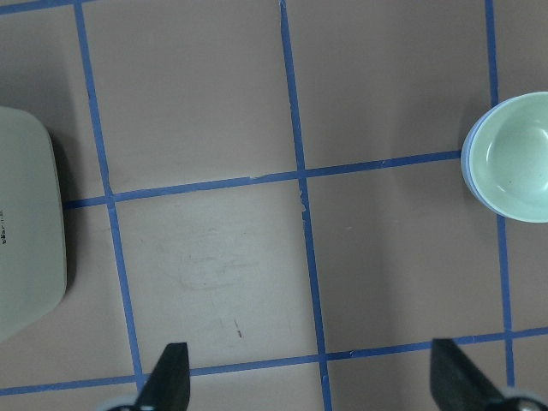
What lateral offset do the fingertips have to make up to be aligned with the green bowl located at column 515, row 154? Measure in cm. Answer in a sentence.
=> With respect to the gripper tips, the lateral displacement of the green bowl located at column 515, row 154 is 27.7 cm to the right.
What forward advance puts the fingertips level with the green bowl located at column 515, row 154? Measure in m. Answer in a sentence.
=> Looking down the gripper's axis, the fingertips are behind the green bowl located at column 515, row 154 by 0.336 m.
